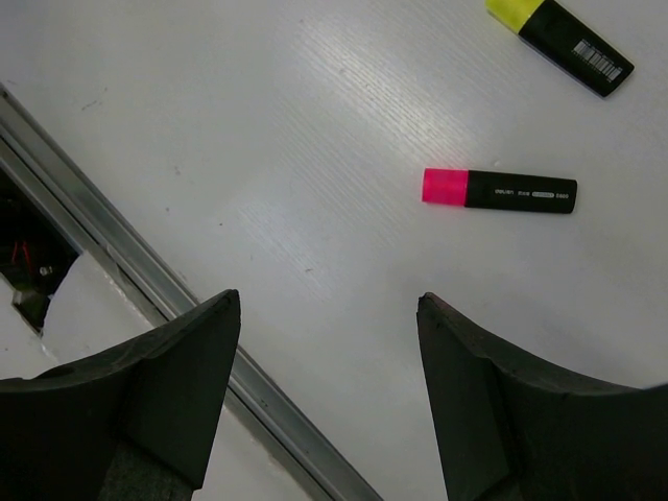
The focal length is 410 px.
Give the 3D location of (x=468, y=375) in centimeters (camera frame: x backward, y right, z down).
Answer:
(-8.7, 2.7, 2.7)

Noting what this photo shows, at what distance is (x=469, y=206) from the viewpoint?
0.301 m

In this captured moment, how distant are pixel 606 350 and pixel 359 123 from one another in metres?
0.252

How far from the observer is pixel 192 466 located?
0.342 ft

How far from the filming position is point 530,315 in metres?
0.308

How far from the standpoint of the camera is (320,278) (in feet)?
1.184

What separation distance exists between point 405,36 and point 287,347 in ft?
0.925

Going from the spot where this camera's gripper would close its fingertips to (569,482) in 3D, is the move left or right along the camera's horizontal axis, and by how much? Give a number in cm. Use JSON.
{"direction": "right", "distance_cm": 3.6}

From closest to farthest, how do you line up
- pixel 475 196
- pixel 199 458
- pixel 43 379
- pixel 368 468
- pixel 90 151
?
pixel 43 379, pixel 199 458, pixel 475 196, pixel 368 468, pixel 90 151

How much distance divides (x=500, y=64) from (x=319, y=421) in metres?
0.332

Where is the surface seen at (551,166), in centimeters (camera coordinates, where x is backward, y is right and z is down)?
(-29.0, 14.8, -5.8)

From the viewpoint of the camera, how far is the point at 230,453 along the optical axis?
0.414 m

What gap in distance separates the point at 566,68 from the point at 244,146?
0.258m

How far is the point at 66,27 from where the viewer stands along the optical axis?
41.6cm

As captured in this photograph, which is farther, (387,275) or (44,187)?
(44,187)

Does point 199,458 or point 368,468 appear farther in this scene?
point 368,468

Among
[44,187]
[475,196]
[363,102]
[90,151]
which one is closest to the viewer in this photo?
[475,196]

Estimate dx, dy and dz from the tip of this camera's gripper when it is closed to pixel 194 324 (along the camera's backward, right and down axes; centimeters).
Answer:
(4.1, -3.3, 0.1)

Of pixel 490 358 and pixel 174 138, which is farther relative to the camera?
pixel 174 138

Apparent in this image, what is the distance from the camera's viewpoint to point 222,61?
363 millimetres

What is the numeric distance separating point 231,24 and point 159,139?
0.420ft

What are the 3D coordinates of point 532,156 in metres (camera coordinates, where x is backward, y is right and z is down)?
(-0.293, 0.136, -0.066)

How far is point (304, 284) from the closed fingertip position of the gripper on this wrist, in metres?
0.220

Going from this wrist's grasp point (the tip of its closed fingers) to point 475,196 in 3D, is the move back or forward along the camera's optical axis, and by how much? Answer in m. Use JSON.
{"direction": "forward", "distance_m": 0.146}

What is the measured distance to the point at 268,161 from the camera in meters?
0.362

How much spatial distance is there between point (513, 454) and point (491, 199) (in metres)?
0.251

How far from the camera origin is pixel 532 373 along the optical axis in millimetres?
76
